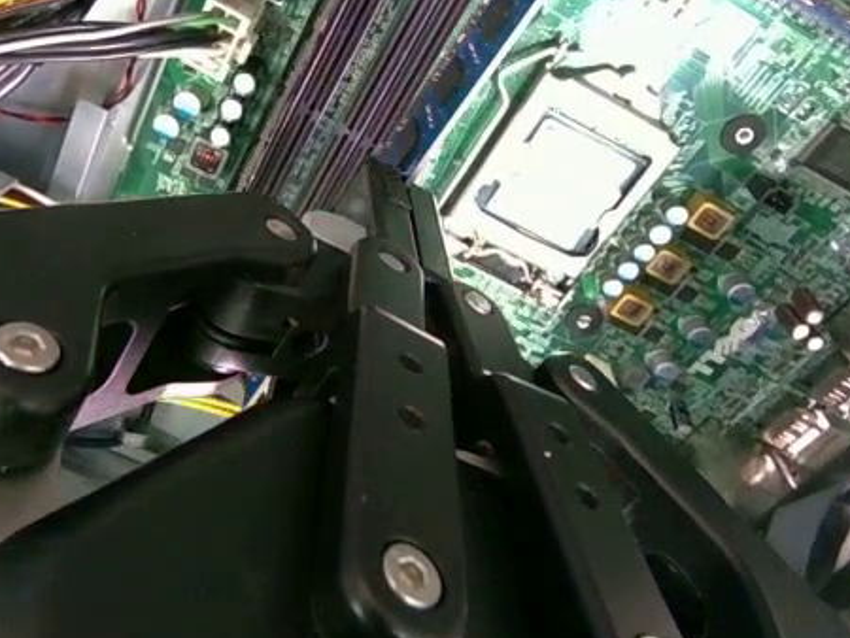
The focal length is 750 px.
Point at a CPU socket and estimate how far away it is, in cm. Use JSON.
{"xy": [573, 157], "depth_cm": 21.5}
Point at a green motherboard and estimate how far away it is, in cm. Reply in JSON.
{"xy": [788, 185], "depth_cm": 21.8}
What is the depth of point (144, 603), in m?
0.06
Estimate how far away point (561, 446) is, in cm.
9.1
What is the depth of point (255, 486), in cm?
7.4
